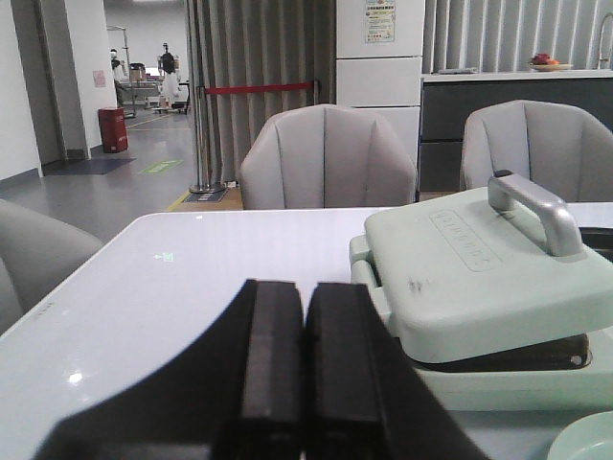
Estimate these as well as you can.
What is the distance between the camera and pixel (463, 188) (centimeters)?
127.6 cm
I want the one farther from the camera, pixel (153, 274) or pixel (395, 213).
pixel (153, 274)
Compute the depth of the lid at pixel (469, 269) in camera coordinates. Measure in centimeters.
38.3 cm
Depth to pixel (444, 335), please. Measure in centimeters.
33.0 cm
Along the viewing direction, how far away is pixel (155, 379) (centimeters)?
7.4 cm
What's the distance from my viewpoint to pixel (456, 314) (centimeters)?
33.5 cm
Roughly how far is pixel (155, 379) from the lid at pixel (469, 269) in the actual scene (centimeters)?
34.7 cm
